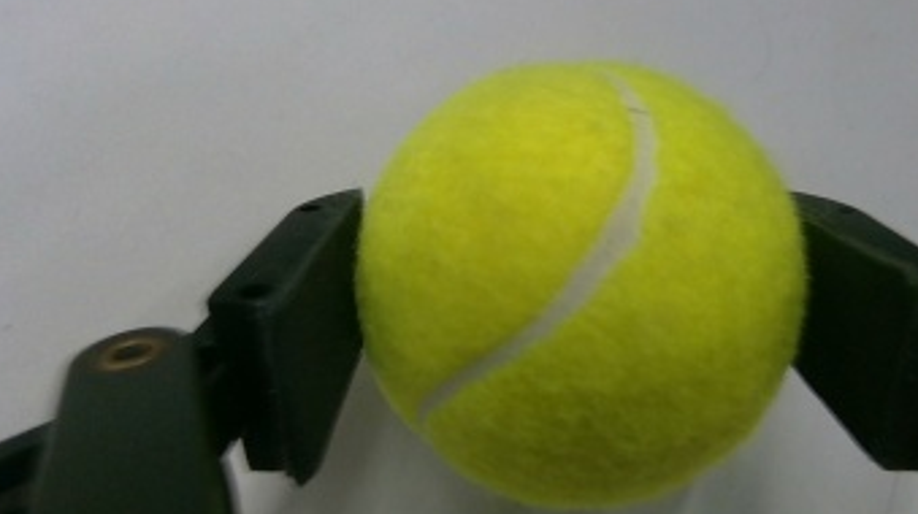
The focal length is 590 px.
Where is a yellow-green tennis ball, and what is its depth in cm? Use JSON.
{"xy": [580, 277], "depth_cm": 6.8}
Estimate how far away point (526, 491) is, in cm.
7.8
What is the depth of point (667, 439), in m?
0.073
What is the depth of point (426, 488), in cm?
10.7
